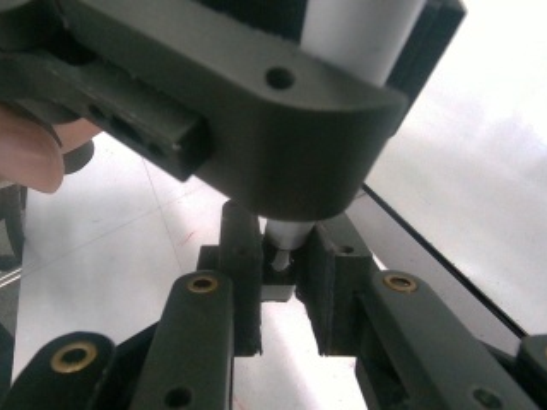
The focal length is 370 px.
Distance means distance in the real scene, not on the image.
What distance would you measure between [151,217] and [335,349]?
0.614ft

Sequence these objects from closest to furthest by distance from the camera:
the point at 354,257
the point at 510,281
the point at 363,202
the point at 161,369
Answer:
the point at 161,369, the point at 354,257, the point at 510,281, the point at 363,202

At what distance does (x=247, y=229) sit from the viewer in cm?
11.0

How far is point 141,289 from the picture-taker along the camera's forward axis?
0.214 meters

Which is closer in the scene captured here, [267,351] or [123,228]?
[267,351]

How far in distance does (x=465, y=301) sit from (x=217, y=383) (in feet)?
0.475

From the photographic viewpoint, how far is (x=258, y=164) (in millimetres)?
43

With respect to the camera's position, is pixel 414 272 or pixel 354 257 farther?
pixel 414 272

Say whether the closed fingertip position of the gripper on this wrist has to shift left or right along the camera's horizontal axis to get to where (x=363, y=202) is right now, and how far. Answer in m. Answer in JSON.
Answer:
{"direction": "right", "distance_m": 0.051}

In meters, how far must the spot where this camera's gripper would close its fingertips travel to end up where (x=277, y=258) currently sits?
0.010

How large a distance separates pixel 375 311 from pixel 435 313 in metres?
0.012

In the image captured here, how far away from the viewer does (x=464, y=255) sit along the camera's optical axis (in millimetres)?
146

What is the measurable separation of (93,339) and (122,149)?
0.274 m

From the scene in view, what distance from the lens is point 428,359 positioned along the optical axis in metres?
0.067

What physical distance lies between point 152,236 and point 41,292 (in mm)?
79

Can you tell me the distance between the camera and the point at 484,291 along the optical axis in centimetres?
13.6

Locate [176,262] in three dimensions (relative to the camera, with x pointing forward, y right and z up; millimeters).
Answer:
(222, -59, -35)

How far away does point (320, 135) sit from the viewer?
3.8cm

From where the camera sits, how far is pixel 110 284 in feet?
0.727

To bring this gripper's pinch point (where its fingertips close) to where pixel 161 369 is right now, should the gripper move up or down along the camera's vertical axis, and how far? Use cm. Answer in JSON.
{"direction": "down", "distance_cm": 2.1}

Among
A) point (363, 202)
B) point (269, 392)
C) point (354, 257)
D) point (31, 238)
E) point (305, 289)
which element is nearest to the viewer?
point (354, 257)

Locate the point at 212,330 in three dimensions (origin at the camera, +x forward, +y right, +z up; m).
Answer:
(0.071, -0.012, -0.024)

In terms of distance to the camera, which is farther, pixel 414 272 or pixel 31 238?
pixel 31 238

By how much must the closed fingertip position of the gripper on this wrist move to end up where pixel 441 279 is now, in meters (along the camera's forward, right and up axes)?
(0.066, 0.078, -0.028)

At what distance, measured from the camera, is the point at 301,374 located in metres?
0.164

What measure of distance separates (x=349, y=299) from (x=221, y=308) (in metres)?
0.035

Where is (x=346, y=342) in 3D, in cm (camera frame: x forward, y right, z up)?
(9.8, 1.9, -3.6)
